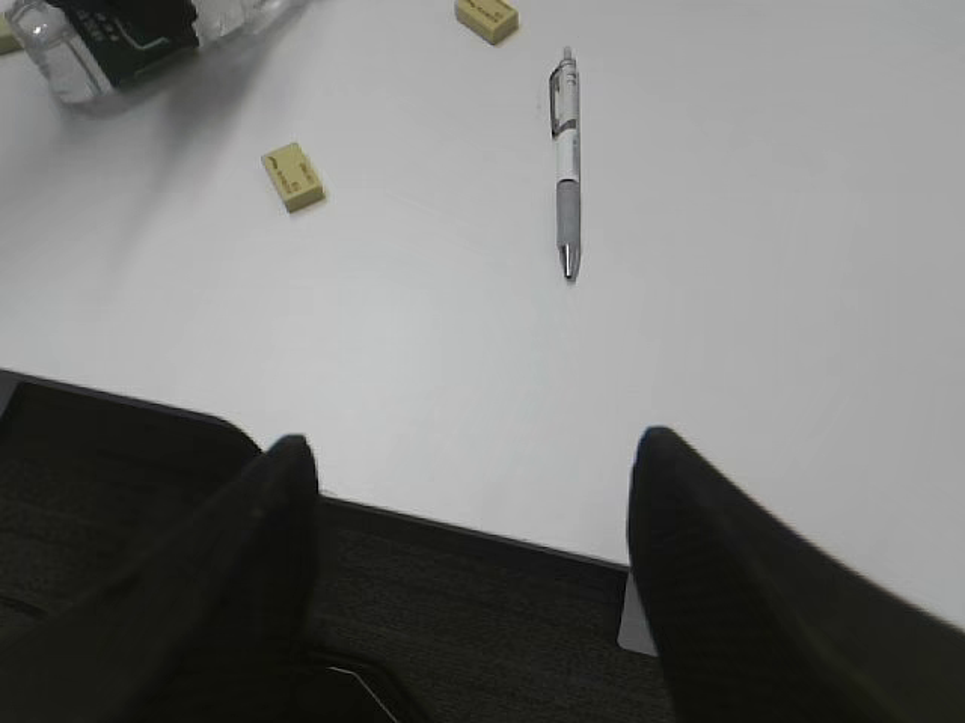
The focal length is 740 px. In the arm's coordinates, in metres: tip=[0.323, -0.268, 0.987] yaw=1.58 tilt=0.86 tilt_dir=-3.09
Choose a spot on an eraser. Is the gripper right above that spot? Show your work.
Eraser: at (296, 181)
Where the gripper would land: (506, 653)
Error right in the picture ~ -0.098 m
Error up in the picture ~ 0.207 m
Picture right, in the arm's axes = (cos(yaw), sin(yaw)) = (cos(1.58), sin(1.58)) = (-0.009, 1.000)
Picture up, in the arm's axes = (-sin(yaw), cos(yaw)) = (-1.000, -0.009)
Move = error right * picture right + error up * picture up = -0.098 * (-0.009, 1.000) + 0.207 * (-1.000, -0.009) = (-0.206, -0.100) m
Target = tip + move = (0.323, -0.268) + (-0.206, -0.100) = (0.117, -0.368) m
Distance to move = sqrt((-0.206)**2 + (-0.100)**2) = 0.229 m
Lined up (within 0.02 m)? 0.229 >= 0.02, so no
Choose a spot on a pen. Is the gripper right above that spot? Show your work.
Pen: at (564, 82)
Where the gripper would land: (506, 653)
Error right in the picture ~ 0.044 m
Error up in the picture ~ 0.270 m
Picture right, in the arm's axes = (cos(yaw), sin(yaw)) = (cos(1.58), sin(1.58)) = (-0.009, 1.000)
Picture up, in the arm's axes = (-sin(yaw), cos(yaw)) = (-1.000, -0.009)
Move = error right * picture right + error up * picture up = 0.044 * (-0.009, 1.000) + 0.270 * (-1.000, -0.009) = (-0.270, 0.042) m
Target = tip + move = (0.323, -0.268) + (-0.270, 0.042) = (0.053, -0.226) m
Distance to move = sqrt((-0.270)**2 + 0.042**2) = 0.273 m
Lined up (within 0.02 m)? 0.273 >= 0.02, so no
